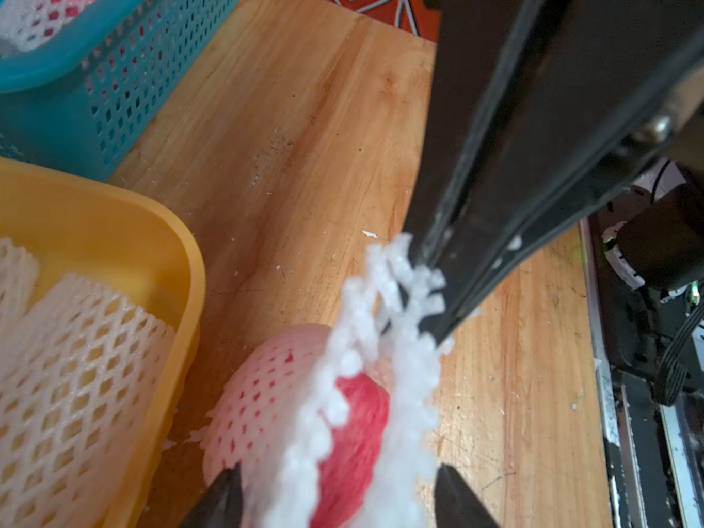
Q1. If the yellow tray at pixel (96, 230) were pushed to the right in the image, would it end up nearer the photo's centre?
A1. yes

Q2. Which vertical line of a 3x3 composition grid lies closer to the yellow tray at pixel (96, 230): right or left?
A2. left

